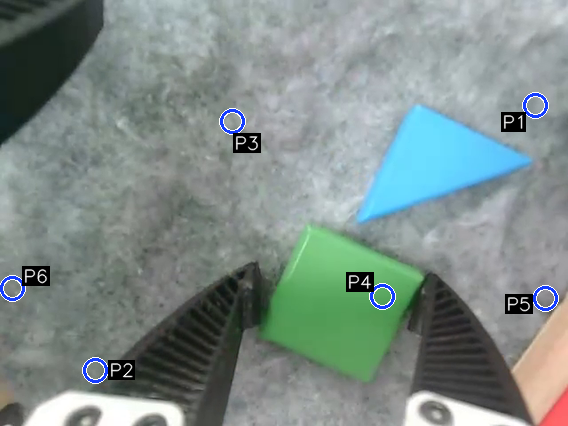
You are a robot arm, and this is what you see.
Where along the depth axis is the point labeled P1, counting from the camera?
11.1 cm.
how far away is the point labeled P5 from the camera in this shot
11.8 cm.
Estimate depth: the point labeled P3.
12.2 cm.
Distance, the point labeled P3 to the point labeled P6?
9.3 cm.
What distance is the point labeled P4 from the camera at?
11.6 cm.
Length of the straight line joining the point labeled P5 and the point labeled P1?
5.6 cm.
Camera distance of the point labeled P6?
13.5 cm.
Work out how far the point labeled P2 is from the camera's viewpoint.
13.6 cm.
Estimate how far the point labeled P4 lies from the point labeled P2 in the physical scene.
9.8 cm.
